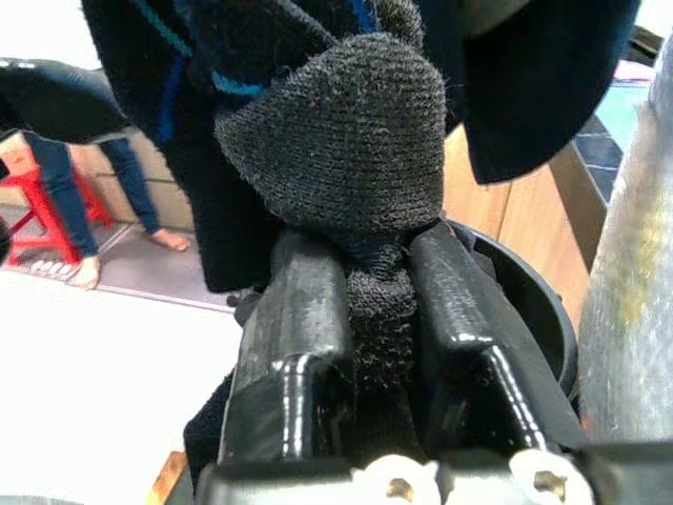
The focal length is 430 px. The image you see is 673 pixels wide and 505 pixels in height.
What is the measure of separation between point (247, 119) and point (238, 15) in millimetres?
15

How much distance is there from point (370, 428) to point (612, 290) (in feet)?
0.691

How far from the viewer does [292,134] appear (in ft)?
0.215

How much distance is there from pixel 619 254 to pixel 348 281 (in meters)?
0.211

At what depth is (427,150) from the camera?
0.067 metres

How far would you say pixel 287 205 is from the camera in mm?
70

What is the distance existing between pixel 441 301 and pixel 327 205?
2.3 cm

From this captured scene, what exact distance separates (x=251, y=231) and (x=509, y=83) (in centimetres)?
22.4

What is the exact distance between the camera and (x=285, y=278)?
64mm

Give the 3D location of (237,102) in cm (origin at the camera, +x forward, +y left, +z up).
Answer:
(7.0, 1.6, 2.4)

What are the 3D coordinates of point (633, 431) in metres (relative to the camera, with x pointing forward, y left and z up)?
(0.174, -0.123, -0.076)

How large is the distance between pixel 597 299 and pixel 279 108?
0.250 meters

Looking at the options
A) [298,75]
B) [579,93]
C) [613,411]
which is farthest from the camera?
[579,93]

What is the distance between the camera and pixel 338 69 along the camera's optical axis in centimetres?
6.1

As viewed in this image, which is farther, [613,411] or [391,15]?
[613,411]

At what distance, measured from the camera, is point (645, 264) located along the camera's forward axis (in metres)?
0.188

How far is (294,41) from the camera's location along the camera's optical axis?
64mm

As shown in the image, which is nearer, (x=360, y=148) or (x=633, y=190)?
(x=360, y=148)

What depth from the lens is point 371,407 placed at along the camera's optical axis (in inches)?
2.77

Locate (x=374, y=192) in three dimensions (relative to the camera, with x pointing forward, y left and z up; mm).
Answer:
(66, -6, 9)

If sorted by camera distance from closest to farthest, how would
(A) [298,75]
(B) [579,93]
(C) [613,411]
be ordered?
1. (A) [298,75]
2. (C) [613,411]
3. (B) [579,93]

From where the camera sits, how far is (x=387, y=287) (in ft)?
0.221

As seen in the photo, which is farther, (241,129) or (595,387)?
(595,387)
